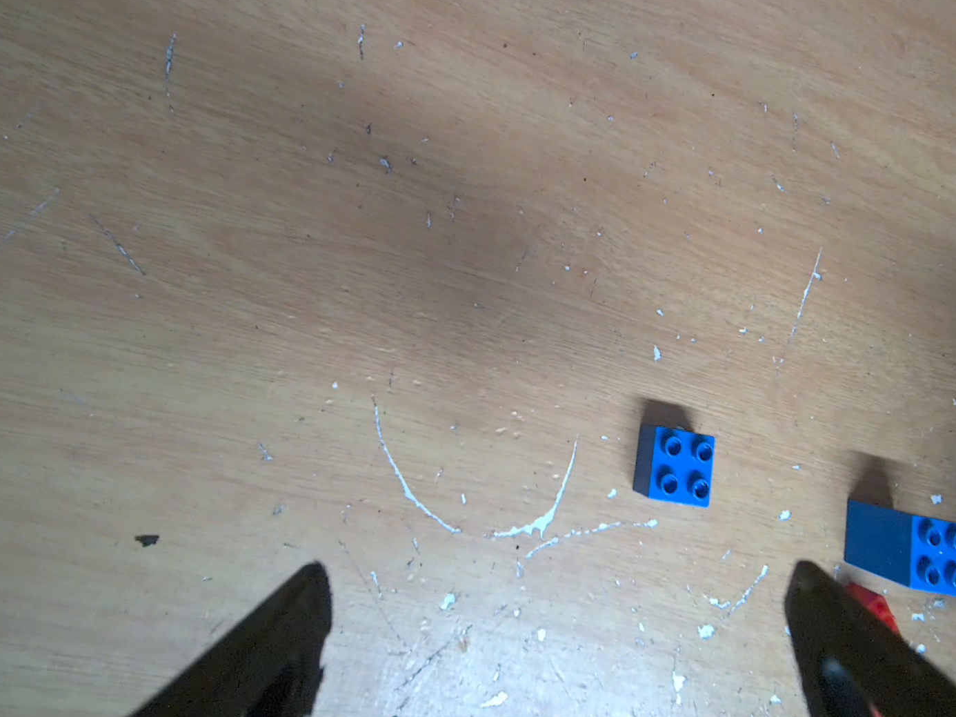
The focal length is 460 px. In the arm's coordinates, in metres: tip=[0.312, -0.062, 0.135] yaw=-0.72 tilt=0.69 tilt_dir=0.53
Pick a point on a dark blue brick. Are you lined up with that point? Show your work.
Dark blue brick: pixel (672, 467)
Where the gripper would land if it went straight down: (476, 485)
Gap right in the picture: about 0.092 m
Gap up in the picture: about 0.007 m
Picture right, in the arm's axes = (cos(yaw), sin(yaw)) = (cos(-0.72), sin(-0.72)) = (0.752, -0.659)
Picture up, in the arm's axes = (-sin(yaw), cos(yaw)) = (0.659, 0.752)
Move = gap right * picture right + gap up * picture up = 0.092 * (0.752, -0.659) + 0.007 * (0.659, 0.752) = (0.074, -0.055) m
Goal = tip + move = (0.312, -0.062) + (0.074, -0.055) = (0.386, -0.117) m
Length of the move = sqrt(0.074^2 + (-0.055)^2) = 0.092 m
Lined up (within 0.02 m)? 0.092 >= 0.02, so no
